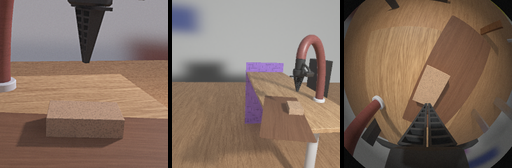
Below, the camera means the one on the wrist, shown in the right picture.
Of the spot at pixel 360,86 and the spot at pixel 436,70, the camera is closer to the spot at pixel 436,70.
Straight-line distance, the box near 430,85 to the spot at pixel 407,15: 1595 millimeters.
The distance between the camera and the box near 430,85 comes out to 231 millimeters.
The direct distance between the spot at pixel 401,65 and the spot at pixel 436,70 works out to 145 millimeters.
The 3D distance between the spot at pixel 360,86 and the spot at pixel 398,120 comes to 2244 millimeters.
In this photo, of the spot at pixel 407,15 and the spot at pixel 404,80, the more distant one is the spot at pixel 407,15.
